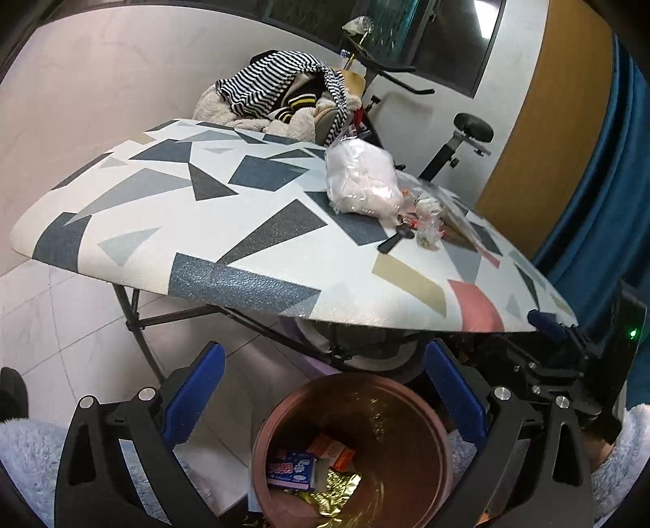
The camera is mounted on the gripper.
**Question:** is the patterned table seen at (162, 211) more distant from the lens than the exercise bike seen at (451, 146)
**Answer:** nope

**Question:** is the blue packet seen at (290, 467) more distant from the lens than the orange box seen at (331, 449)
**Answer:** nope

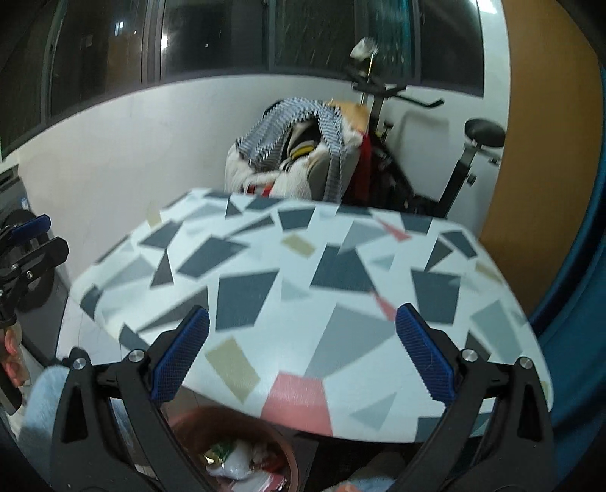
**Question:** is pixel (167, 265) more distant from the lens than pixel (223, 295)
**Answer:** yep

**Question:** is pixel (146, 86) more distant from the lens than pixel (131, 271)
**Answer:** yep

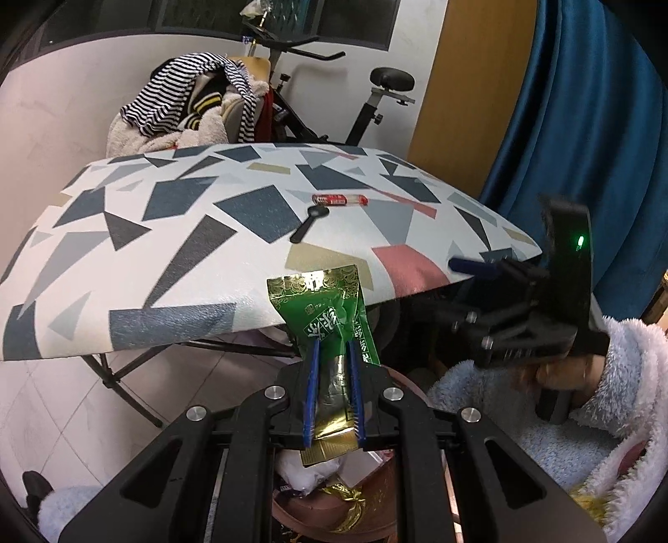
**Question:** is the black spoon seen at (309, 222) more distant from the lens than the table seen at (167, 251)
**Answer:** yep

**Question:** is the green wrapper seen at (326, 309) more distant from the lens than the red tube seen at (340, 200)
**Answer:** nope

